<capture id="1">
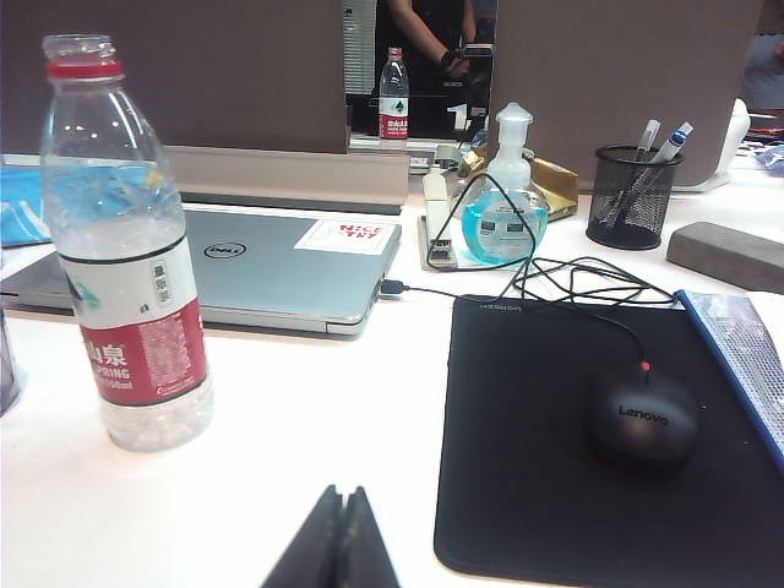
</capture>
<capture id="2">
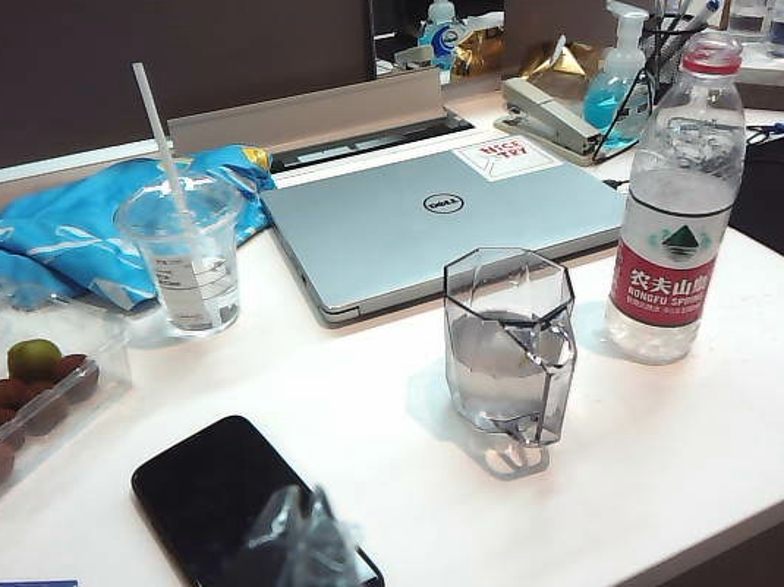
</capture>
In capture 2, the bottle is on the right.
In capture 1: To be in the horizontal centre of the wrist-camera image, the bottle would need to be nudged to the right.
